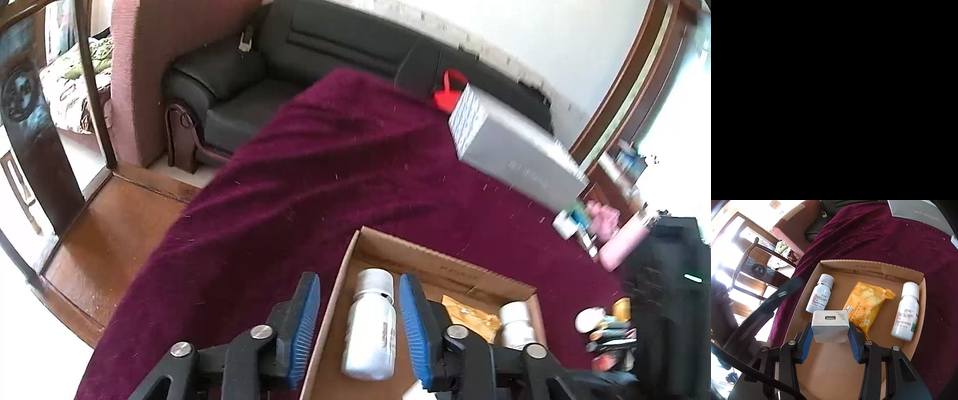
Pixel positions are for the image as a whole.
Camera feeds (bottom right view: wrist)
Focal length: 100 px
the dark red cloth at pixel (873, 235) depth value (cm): 18.1
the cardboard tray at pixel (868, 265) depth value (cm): 13.4
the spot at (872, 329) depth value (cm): 12.9
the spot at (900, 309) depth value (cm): 9.6
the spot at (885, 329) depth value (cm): 12.0
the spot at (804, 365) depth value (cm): 16.3
